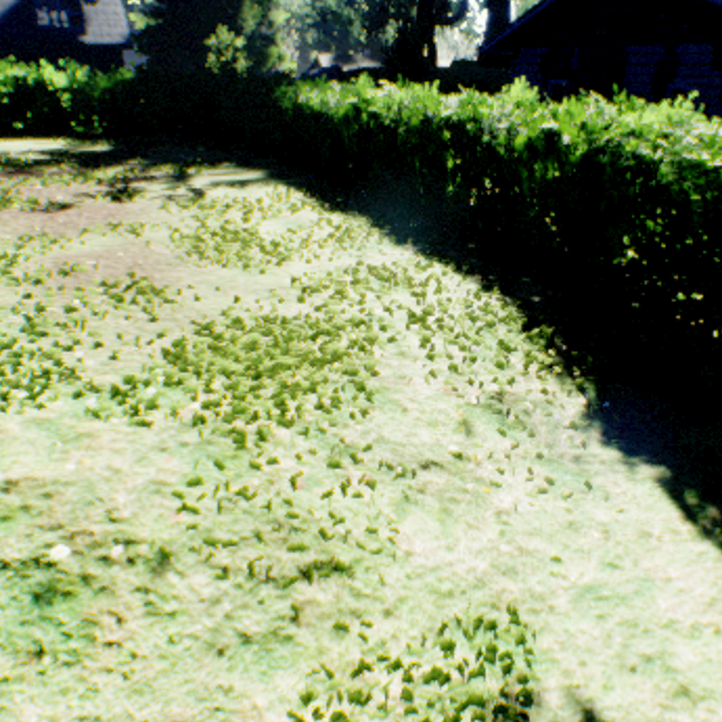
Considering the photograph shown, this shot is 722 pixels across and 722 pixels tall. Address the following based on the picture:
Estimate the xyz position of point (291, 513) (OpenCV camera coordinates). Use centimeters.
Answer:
(-44, 107, 496)

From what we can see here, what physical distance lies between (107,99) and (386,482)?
27.1 metres

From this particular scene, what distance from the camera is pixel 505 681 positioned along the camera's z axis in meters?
4.17

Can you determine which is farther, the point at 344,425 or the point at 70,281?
the point at 70,281

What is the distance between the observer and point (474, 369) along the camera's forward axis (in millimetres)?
6596

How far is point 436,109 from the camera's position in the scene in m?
12.1

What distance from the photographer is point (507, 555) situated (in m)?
5.01

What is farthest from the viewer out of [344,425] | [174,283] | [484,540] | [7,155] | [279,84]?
[279,84]

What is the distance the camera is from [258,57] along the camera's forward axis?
7280cm

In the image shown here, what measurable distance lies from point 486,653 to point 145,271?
285 inches

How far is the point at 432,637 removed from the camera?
453 centimetres

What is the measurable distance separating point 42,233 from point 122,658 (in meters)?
9.98

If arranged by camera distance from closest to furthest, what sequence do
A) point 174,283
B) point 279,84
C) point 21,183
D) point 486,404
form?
point 486,404 → point 174,283 → point 21,183 → point 279,84

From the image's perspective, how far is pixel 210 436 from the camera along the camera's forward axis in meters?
5.66

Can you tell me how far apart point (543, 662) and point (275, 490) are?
2.21m

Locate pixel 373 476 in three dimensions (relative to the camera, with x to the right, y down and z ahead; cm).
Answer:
(14, 91, 546)

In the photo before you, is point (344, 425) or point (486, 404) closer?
point (344, 425)

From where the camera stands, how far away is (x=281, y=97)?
20.2 metres

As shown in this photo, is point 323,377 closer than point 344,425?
No

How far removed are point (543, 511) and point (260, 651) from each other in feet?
7.85

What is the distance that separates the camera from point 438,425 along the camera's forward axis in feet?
19.9

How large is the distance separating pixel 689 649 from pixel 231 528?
316cm

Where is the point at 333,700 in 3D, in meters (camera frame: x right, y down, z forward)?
(-0.12, 2.01, 4.19)
